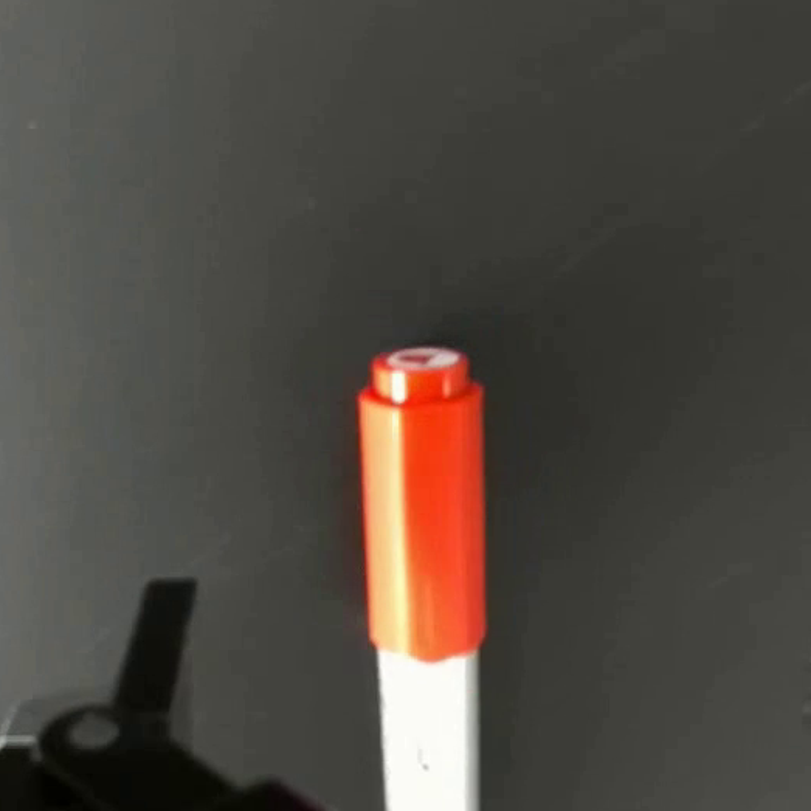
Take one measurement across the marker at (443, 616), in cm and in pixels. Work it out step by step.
True size ≈ 1.9 cm
Edge pixels: (370, 617), (485, 616)
Apparent size = √((485 - 370)² + (617 - 616)²) = 115 px
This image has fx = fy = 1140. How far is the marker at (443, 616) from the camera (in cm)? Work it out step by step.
Distance = focal length · true size / apparent size = 1140 · 1.9 / 115 = 18.8 cm
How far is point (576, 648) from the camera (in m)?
0.208
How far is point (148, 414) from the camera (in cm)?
18.8
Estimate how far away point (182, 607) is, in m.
0.147
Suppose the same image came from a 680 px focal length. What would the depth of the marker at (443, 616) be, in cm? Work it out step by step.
Distance = focal length · true size / apparent size = 680 · 1.9 / 115 = 11.2 cm
